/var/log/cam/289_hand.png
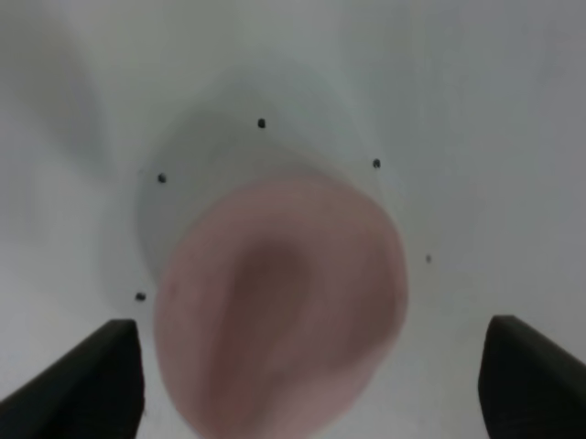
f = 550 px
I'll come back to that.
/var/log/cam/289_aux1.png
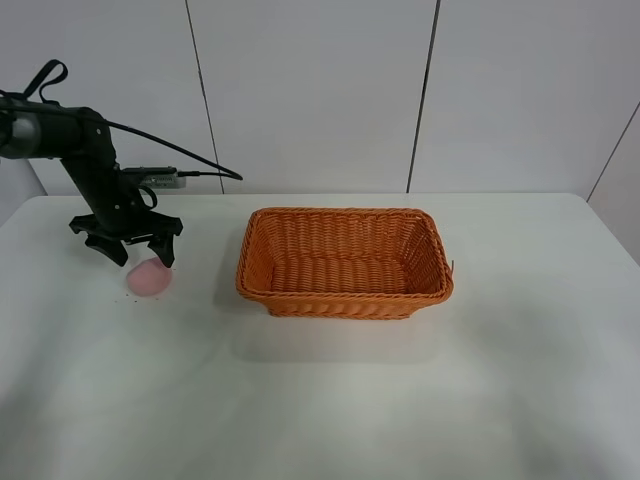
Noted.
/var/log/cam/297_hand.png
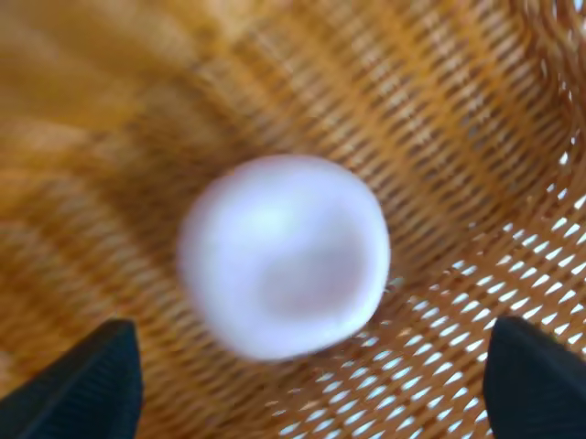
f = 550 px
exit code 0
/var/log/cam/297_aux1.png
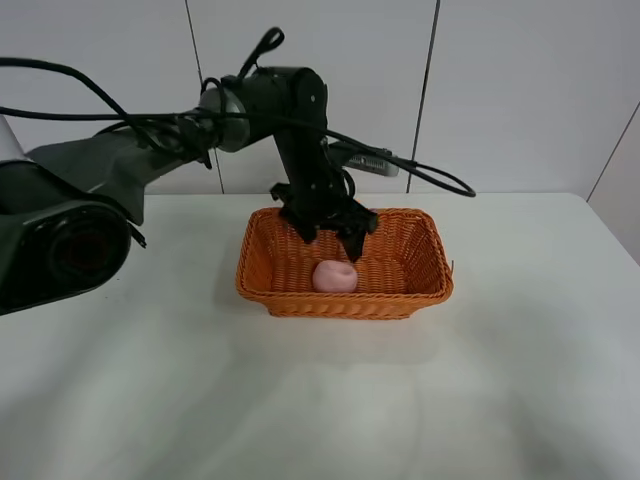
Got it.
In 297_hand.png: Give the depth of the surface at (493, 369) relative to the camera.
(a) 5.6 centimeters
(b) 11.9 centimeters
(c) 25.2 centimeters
b
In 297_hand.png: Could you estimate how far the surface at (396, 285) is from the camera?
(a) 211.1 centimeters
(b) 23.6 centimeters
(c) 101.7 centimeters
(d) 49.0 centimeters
b
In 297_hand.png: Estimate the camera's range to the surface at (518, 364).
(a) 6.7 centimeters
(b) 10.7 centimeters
b
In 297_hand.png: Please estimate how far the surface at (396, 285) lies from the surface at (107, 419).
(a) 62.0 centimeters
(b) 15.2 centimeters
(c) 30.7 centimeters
b
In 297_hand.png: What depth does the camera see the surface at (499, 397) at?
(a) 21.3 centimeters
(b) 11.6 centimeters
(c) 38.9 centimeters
b
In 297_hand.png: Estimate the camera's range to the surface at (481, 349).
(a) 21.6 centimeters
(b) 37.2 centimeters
a
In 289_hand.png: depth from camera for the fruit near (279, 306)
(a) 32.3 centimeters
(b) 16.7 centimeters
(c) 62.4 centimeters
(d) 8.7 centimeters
b
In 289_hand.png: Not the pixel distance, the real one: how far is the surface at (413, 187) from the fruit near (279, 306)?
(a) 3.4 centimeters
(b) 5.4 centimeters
b
